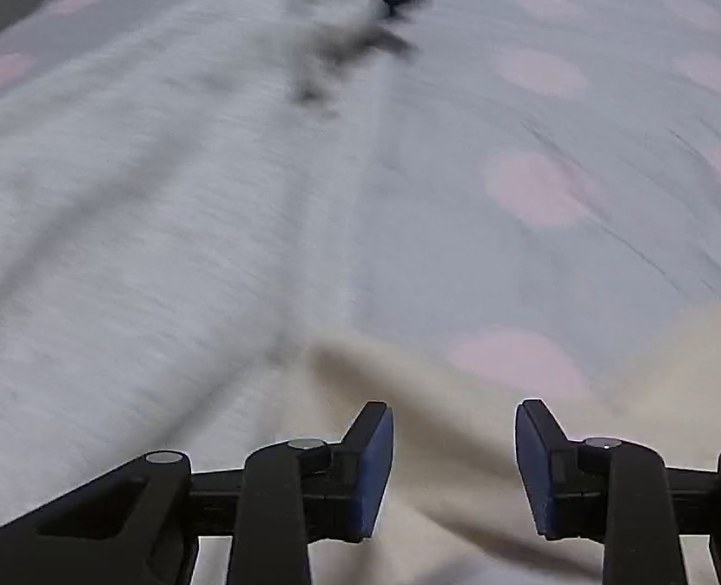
[request] Give me the direct distance from the point at (74,376) to the point seen at (49,222).
[reply] around 9.1 centimetres
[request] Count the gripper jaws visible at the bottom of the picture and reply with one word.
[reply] Two
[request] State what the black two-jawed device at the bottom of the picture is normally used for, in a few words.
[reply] Gripping and picking up objects
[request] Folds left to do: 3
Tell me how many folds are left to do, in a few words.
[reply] 3 folds
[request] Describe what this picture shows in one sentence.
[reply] A black gripper with two open jaws is above cream and light grey cloth lying on a grey fabric with pink dots.
